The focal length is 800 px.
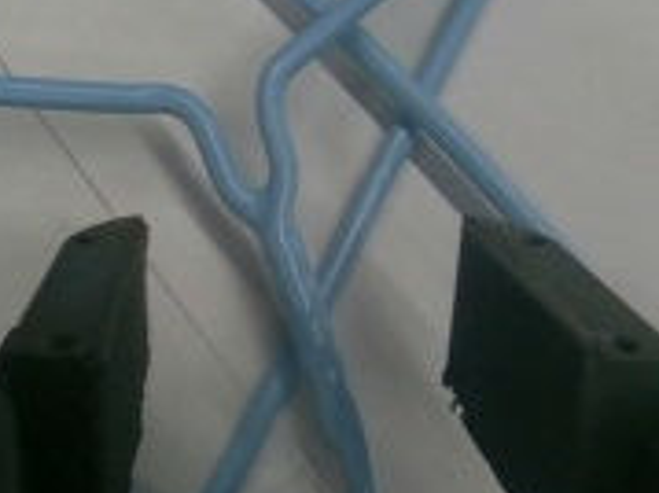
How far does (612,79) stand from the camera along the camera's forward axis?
0.468 ft

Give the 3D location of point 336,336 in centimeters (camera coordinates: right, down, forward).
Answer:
(0.1, 1.4, 12.8)

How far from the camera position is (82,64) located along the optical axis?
128 millimetres

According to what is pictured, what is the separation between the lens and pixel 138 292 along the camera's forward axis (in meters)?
0.092

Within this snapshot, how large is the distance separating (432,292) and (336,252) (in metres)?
0.017

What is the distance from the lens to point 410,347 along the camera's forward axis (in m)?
0.130

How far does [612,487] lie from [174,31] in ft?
0.313

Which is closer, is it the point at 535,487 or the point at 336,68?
the point at 535,487

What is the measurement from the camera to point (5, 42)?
127mm

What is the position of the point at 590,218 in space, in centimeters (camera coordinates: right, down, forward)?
(4.2, -0.5, 13.8)

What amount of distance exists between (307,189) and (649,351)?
68mm

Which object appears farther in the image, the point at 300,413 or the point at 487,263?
the point at 300,413

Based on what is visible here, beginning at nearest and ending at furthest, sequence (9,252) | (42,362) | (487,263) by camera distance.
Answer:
(42,362) → (487,263) → (9,252)

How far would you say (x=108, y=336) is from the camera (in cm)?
7.3

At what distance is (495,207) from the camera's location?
13.6cm

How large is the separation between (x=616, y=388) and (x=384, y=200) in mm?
65

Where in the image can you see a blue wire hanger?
(289,196)

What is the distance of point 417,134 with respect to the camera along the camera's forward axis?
5.33 inches
